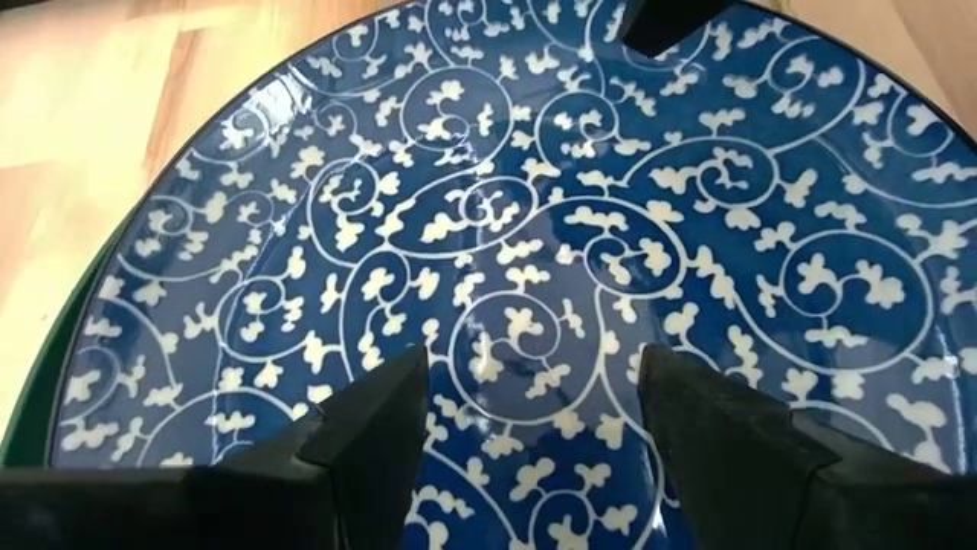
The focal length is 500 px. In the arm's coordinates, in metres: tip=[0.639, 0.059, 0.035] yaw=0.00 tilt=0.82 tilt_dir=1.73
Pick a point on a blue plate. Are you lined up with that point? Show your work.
Blue plate: pixel (580, 262)
Spot straight below the gripper: (538, 366)
Offset right in the image ≈ 0.011 m
Offset up in the image ≈ 0.024 m
Image right, in the arm's axes = (cos(yaw), sin(yaw)) = (cos(0.00), sin(0.00)) = (1.000, 0.000)
Image up, in the arm's axes = (-sin(yaw), cos(yaw)) = (0.000, 1.000)
Move = offset right × image right + offset up × image up = 0.011 × (1.000, 0.000) + 0.024 × (0.000, 1.000) = (0.011, 0.024) m
Goal = tip + move = (0.639, 0.059) + (0.011, 0.024) = (0.650, 0.083) m
Distance to move = √(0.011² + 0.024²) = 0.026 m
Lined up (within 0.02 m)? 0.026 ≥ 0.02, so no
